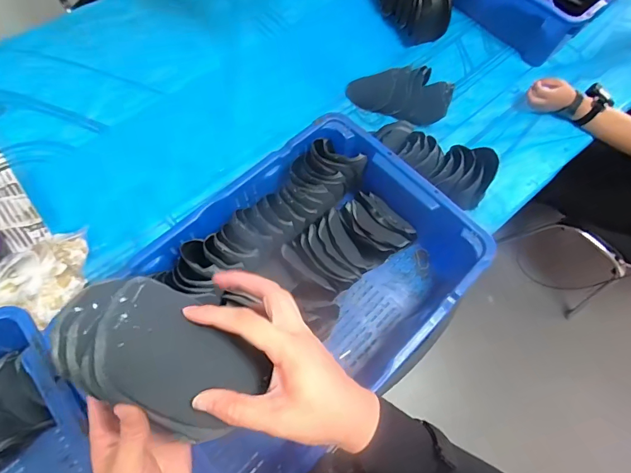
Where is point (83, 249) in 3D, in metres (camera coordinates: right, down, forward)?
(-0.480, 0.026, 0.822)

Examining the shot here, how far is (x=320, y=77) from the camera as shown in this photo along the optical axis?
3.763 ft

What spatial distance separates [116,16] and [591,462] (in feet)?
7.003

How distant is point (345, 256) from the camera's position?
0.764 metres

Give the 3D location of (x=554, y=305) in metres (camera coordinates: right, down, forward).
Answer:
(0.984, 0.284, 1.632)

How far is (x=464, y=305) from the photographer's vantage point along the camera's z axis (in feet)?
6.391

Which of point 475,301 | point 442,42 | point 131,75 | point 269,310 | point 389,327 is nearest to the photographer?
point 269,310

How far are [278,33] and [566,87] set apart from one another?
806 mm

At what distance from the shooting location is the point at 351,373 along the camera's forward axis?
0.781 meters

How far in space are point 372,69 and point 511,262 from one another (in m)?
1.024

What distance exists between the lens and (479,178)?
0.839 m

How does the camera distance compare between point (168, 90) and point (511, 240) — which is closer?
point (168, 90)

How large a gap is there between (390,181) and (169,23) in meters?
0.814

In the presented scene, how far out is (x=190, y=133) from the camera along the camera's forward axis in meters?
1.006

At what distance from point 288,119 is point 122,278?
62.1 centimetres

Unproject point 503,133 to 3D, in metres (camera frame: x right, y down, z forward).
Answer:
(0.507, -0.277, 1.068)

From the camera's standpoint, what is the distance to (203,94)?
41.50 inches

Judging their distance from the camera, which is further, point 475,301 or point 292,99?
point 475,301

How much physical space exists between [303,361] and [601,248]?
145.2cm

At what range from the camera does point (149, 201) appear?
0.905 meters

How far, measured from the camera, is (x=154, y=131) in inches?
39.07

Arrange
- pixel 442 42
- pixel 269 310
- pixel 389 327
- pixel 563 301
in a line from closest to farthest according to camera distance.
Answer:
pixel 269 310, pixel 389 327, pixel 442 42, pixel 563 301

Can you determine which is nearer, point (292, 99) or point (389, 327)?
point (389, 327)
